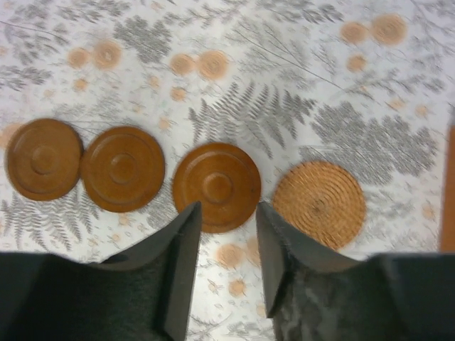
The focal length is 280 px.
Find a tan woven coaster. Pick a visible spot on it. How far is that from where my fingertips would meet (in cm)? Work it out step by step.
Where the fingertips would meet: at (228, 208), depth ~ 14.9 cm
Tan woven coaster: at (318, 197), depth ~ 32.2 cm
Forward = object depth - fingertip depth = 32.2 - 14.9 = 17.3 cm
Right of the fingertips ~ 10.3 cm
Down from the fingertips ~ 0.9 cm
Distance = sqrt(forward**2 + right**2 + down**2) = sqrt(17.3**2 + 10.3**2 + 0.9**2) = 20.2 cm
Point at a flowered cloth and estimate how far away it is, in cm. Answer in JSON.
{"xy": [343, 82], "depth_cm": 33.2}
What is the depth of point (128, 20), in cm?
37.1
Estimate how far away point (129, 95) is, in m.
0.36
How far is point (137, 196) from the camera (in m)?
0.34
